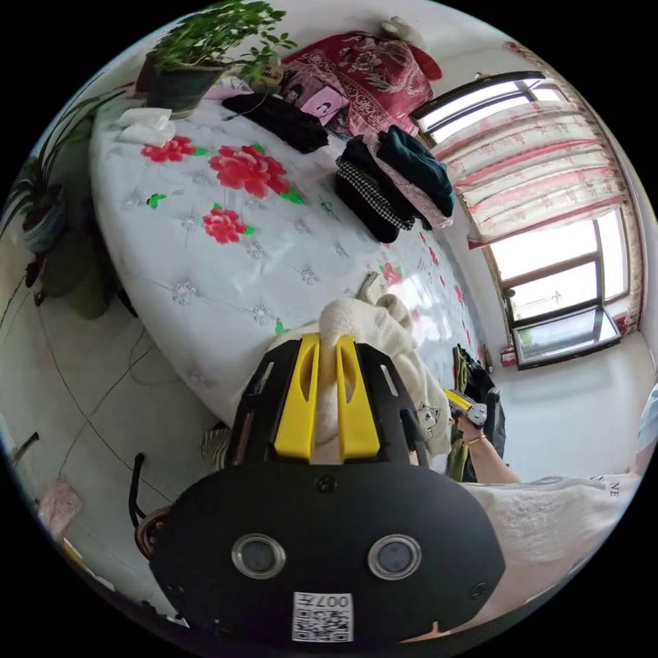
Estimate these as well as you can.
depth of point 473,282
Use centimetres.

170.3 centimetres

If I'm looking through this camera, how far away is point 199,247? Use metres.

0.258 metres

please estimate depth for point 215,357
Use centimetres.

25.5 centimetres

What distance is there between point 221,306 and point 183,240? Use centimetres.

13.6 centimetres

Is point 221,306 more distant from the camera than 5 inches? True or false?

true

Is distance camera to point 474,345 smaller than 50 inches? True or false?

false

